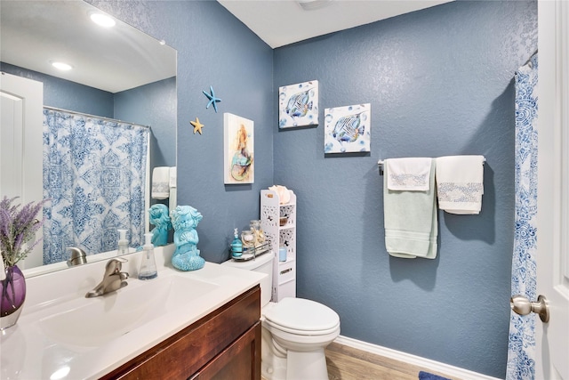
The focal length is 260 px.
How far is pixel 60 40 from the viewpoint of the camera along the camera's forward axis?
965 millimetres

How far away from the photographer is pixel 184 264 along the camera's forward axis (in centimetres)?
122

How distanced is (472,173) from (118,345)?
180 cm

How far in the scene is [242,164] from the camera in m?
1.83

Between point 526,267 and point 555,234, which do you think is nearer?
point 555,234

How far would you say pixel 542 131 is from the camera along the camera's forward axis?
64cm

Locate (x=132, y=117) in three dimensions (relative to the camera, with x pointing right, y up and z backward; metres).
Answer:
(-0.69, 0.33, -1.19)

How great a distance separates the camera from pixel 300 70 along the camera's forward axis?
2102 mm

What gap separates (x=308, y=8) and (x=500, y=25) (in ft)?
3.75

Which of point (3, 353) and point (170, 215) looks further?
point (170, 215)

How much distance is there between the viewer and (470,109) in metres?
1.60

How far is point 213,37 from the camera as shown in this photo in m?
1.59

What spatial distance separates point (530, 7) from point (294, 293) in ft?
7.61

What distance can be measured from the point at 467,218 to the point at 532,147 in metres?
0.55

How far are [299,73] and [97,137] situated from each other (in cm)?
154

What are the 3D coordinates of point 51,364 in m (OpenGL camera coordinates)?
(-0.51, -0.38, -0.56)

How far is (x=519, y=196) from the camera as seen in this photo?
4.36ft

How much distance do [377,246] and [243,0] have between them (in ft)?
6.02

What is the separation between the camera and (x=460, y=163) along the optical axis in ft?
5.05

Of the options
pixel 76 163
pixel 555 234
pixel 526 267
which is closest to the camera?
pixel 555 234

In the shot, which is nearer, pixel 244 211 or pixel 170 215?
pixel 170 215

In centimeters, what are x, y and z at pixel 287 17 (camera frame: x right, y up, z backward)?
(2, 118, -178)

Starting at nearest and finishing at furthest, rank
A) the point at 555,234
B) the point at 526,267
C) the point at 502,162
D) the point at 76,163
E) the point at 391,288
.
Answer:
the point at 555,234
the point at 76,163
the point at 526,267
the point at 502,162
the point at 391,288
